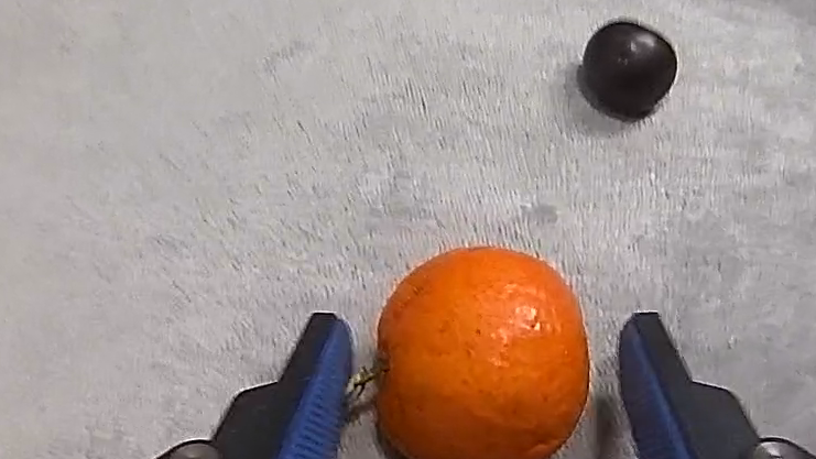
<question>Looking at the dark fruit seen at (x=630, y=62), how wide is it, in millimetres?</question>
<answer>24 millimetres</answer>
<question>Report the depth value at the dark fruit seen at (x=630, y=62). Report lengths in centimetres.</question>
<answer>16.9 centimetres</answer>
